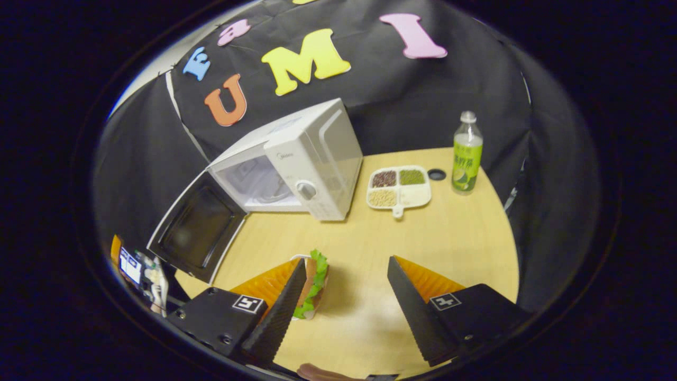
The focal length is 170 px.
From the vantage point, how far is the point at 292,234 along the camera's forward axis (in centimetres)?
42.9

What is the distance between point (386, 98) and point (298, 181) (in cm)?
44.8

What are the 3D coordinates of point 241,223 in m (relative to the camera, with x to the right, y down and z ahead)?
(-0.370, 0.124, 0.547)

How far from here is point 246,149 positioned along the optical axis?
0.316 metres

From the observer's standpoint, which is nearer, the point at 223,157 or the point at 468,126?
the point at 468,126

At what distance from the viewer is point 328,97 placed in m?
0.527

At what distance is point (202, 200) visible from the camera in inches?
16.40

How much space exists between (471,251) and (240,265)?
577 millimetres

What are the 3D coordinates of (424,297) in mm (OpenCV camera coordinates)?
(51, 71, 74)

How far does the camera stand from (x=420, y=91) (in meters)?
0.420

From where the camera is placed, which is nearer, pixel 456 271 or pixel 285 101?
pixel 456 271

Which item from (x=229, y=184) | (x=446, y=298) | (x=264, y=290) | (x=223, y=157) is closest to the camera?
(x=446, y=298)

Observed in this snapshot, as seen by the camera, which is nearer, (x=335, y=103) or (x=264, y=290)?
(x=264, y=290)

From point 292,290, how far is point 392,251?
25.1cm

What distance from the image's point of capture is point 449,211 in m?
0.317

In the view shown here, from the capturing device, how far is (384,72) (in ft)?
1.327

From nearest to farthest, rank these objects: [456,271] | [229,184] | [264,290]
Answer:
[264,290]
[456,271]
[229,184]

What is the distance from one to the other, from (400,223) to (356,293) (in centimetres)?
19.1

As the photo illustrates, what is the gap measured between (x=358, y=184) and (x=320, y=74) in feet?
1.554

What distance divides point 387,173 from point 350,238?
0.800 feet

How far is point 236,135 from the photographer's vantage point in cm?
69.6

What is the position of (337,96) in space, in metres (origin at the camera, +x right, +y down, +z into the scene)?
(-0.011, -0.401, 0.516)

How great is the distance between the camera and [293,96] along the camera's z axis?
1.793 ft
